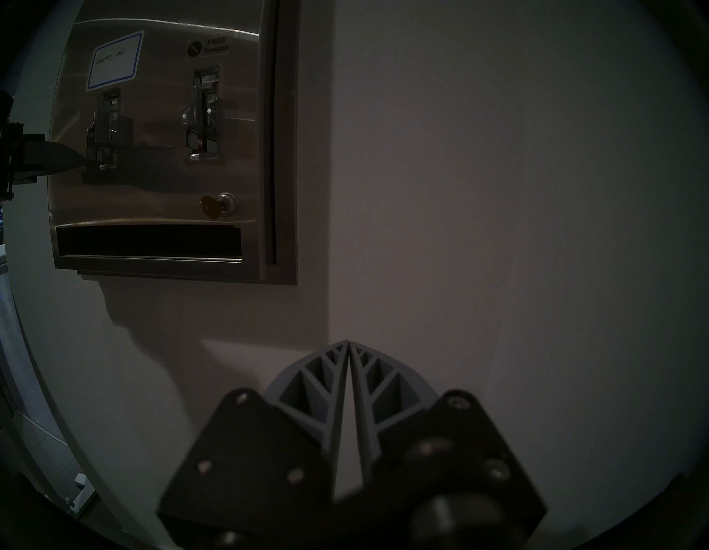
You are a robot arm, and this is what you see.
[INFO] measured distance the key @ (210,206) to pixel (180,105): 4.3 in
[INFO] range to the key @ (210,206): 9.6 in
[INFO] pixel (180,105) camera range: 9.2 in
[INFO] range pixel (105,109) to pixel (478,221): 16.9 in
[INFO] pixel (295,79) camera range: 10.2 in
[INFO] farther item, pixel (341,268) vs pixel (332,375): Pixel (341,268)
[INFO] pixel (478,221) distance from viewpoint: 11.4 in
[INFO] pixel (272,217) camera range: 11.5 in
